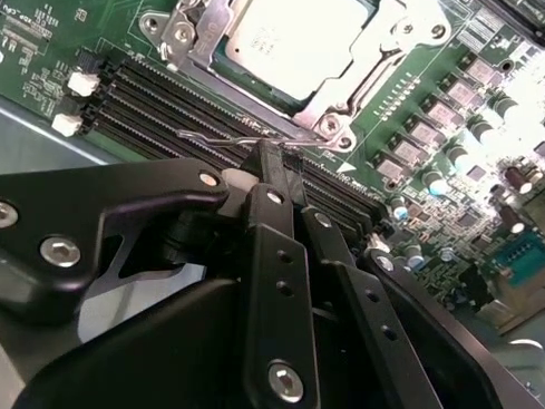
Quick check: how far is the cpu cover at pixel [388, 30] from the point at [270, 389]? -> 14.1 centimetres.
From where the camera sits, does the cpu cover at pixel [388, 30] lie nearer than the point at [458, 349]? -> Nope.
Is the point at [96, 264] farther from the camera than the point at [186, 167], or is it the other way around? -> The point at [186, 167].
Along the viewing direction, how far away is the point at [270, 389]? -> 6.2 centimetres.
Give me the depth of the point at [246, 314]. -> 7.5 centimetres.
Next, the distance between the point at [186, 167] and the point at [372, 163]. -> 11.1 centimetres.
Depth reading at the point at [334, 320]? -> 9.5 centimetres.
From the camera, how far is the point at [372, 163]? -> 20.1 centimetres.
